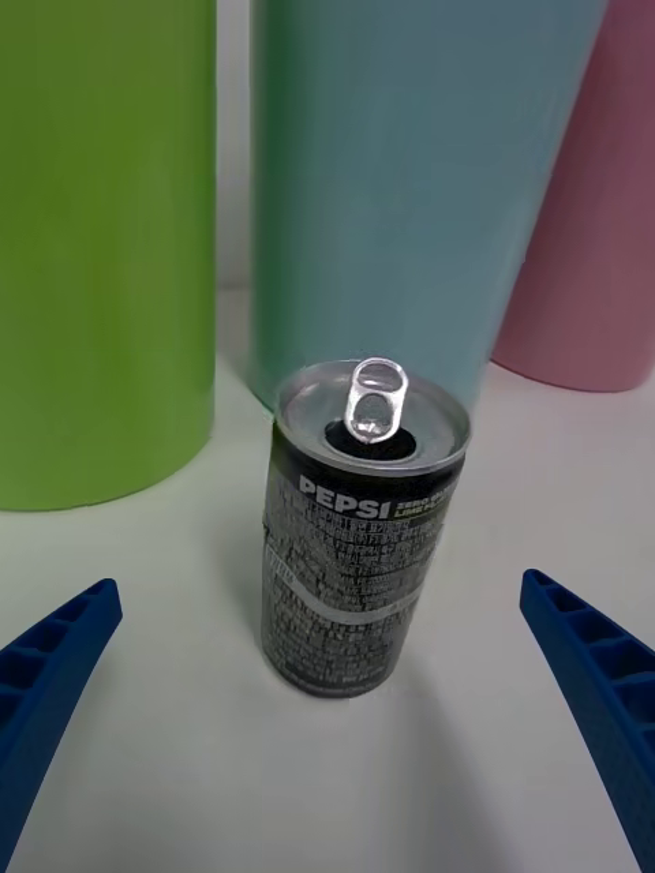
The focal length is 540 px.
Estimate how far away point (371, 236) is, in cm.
24.0
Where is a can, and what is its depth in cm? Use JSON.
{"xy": [363, 525], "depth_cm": 13.0}
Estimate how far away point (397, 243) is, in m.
0.241
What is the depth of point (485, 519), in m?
0.267
